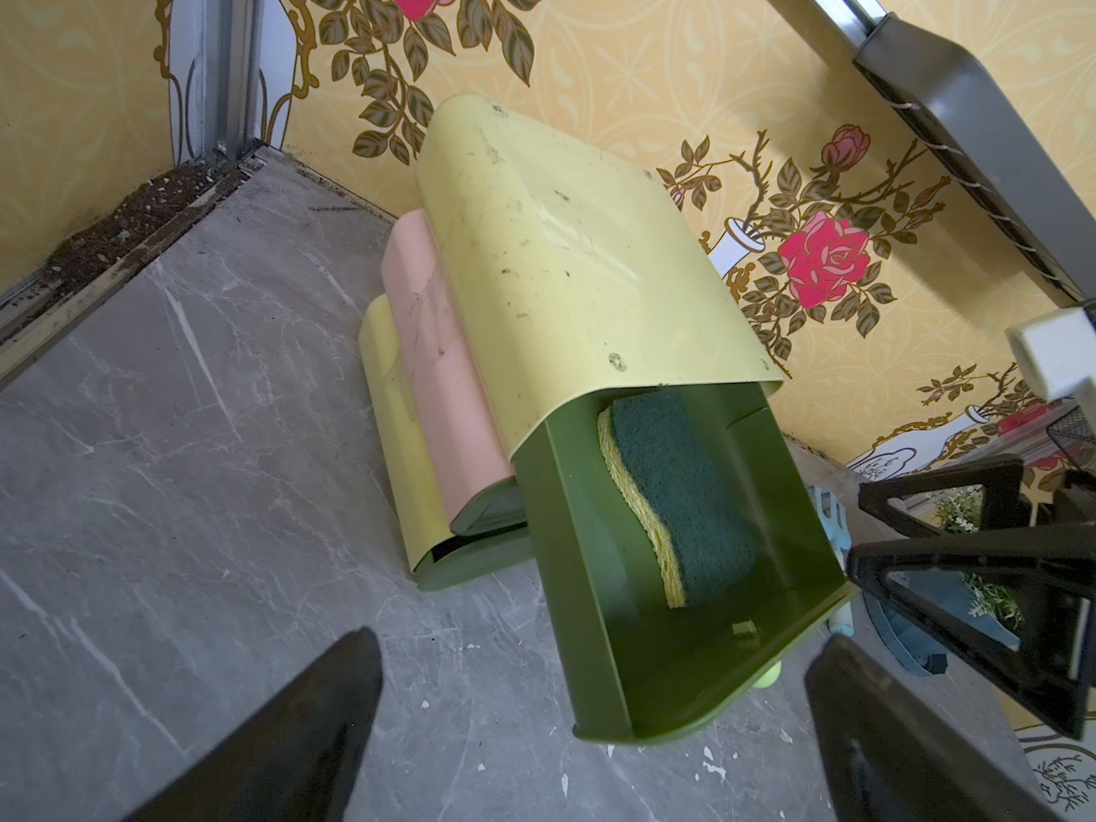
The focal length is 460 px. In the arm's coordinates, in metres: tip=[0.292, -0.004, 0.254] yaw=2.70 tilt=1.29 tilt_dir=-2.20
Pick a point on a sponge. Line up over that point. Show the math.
Sponge: at (668, 481)
Spot straight below the gripper: (339, 791)
Gap right in the image ≈ 0.099 m
Gap up in the image ≈ 0.119 m
Image right, in the arm's axes = (cos(yaw), sin(yaw)) = (cos(2.70), sin(2.70)) = (-0.904, 0.427)
Image up, in the arm's axes = (-sin(yaw), cos(yaw)) = (-0.427, -0.904)
Move = gap right · image right + gap up · image up = 0.099 · (-0.904, 0.427) + 0.119 · (-0.427, -0.904) = (-0.140, -0.065) m
New position = tip + move = (0.292, -0.004) + (-0.140, -0.065) = (0.152, -0.069) m
Distance to move = √((-0.140)² + (-0.065)²) = 0.154 m
Already lined up (within 0.02 m)? 0.154 ≥ 0.02, so no
